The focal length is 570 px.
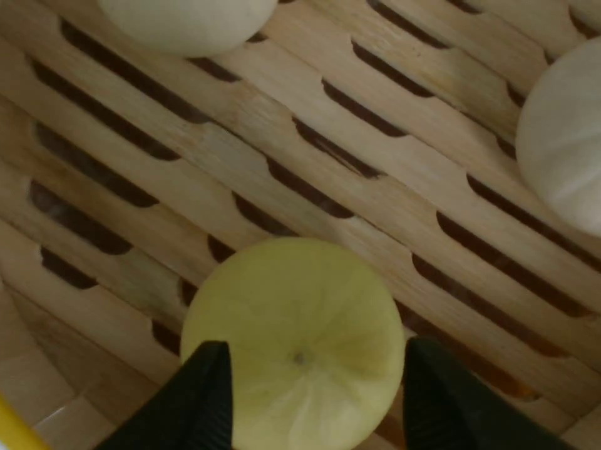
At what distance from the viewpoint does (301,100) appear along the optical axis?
16.1 cm

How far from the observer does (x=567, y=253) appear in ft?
0.517

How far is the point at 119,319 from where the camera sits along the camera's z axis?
15.9 centimetres

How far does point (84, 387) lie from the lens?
0.510 ft

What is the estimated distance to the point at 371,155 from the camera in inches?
6.30

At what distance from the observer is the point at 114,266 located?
0.160 m

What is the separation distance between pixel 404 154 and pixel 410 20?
3.8cm

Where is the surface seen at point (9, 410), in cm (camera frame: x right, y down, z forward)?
(-6.6, 4.2, 12.8)

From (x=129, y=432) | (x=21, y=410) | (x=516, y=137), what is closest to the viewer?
(x=129, y=432)

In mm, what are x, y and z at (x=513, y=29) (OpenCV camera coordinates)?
(60, -55, 162)

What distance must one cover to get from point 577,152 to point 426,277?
4.9cm

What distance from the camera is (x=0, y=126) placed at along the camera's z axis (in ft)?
0.531

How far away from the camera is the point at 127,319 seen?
0.521 ft

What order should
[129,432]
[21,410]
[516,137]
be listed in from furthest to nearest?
[516,137]
[21,410]
[129,432]

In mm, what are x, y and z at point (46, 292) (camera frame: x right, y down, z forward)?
(-71, 19, 159)

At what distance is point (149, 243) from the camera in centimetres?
16.0

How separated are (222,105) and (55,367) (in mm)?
86

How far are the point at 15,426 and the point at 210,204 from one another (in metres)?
0.072

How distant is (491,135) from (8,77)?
5.40 inches

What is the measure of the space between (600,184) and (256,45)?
0.314ft

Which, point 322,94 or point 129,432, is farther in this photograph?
point 322,94

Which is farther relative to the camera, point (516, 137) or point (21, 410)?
point (516, 137)
